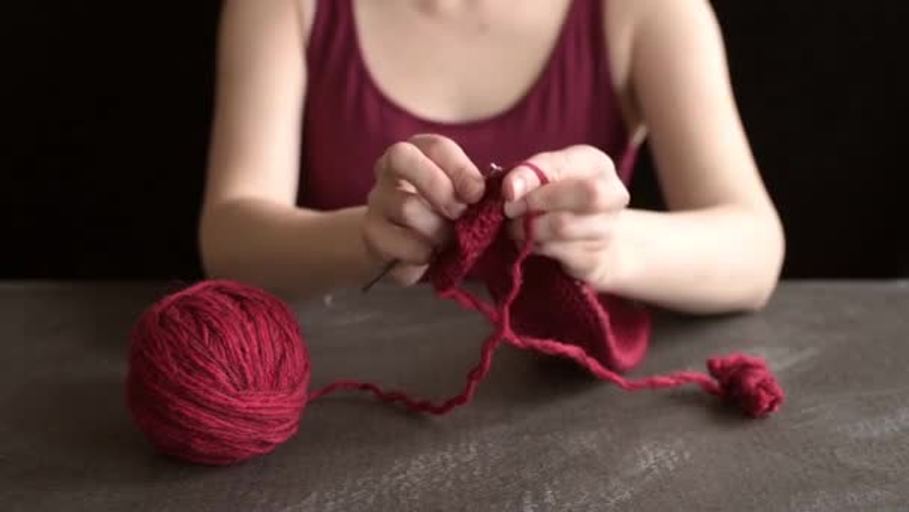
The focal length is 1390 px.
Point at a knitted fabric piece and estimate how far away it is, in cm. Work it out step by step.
Location: (541, 291)
Edges: (455, 234), (643, 357)
Size in the image = sqrt((643 - 455)^2 + (357 - 234)^2) = 225 px
Physical size ≈ 14.5 cm
Distance = focal length * physical size / size in the image = 1390 * 14.5 / 225 = 89.6 cm
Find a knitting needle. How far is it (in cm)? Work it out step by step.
Location: (396, 261)
Edges: (362, 292), (500, 166)
Size in the image = sqrt((500 - 362)^2 + (292 - 166)^2) = 187 px
Physical size ≈ 11.1 cm
Distance = focal length * physical size / size in the image = 1390 * 11.1 / 187 = 82.5 cm
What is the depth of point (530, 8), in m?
1.167
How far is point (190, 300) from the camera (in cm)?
85.4
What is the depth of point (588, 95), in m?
1.172
